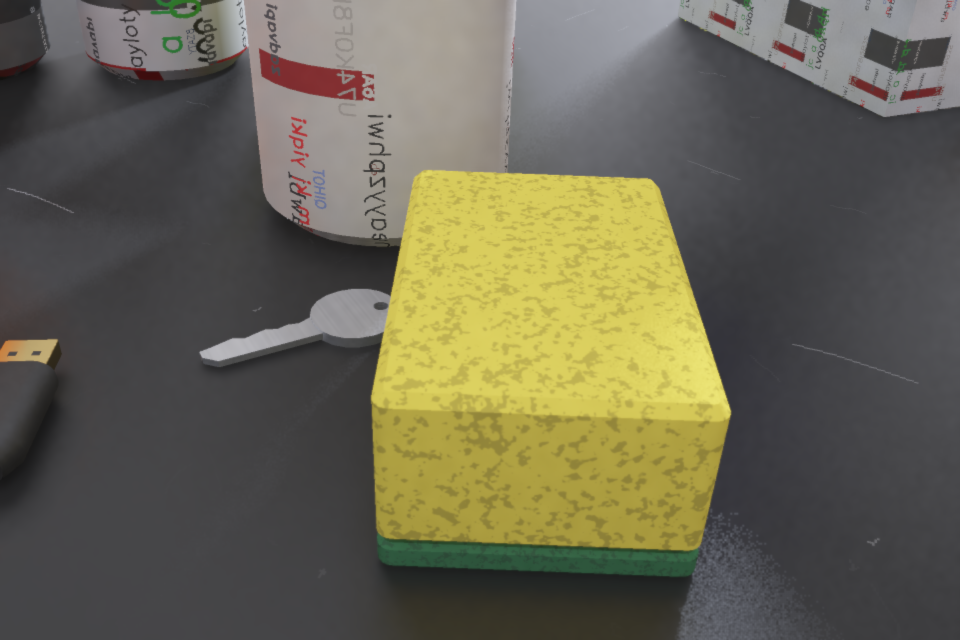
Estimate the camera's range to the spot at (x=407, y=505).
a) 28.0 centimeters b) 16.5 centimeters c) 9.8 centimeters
b
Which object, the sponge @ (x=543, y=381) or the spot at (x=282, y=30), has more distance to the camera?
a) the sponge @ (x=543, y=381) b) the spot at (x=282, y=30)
b
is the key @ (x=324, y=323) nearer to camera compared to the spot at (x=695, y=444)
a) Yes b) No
b
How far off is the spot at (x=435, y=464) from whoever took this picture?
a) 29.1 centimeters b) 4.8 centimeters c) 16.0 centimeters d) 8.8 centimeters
c
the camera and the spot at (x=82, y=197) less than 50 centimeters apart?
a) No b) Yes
b
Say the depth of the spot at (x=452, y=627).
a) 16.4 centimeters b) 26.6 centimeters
a
